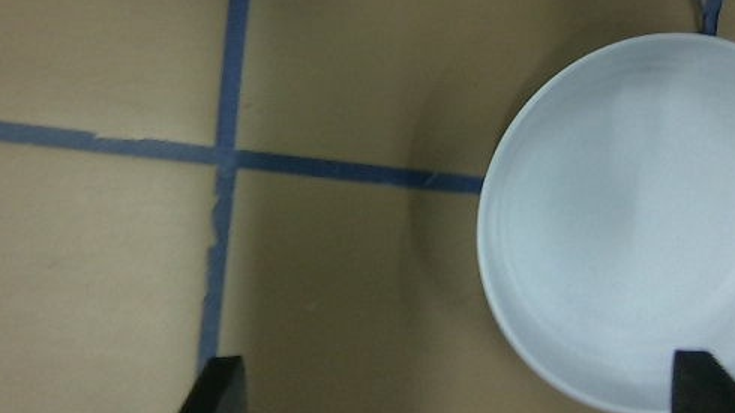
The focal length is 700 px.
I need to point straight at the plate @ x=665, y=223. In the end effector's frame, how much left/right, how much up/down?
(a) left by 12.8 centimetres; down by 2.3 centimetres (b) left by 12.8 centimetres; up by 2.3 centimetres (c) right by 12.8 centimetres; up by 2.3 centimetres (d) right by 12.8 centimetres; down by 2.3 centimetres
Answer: (d)
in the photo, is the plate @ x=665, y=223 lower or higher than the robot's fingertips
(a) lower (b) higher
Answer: (b)
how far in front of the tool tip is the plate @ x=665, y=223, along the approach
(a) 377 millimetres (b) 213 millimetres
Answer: (b)
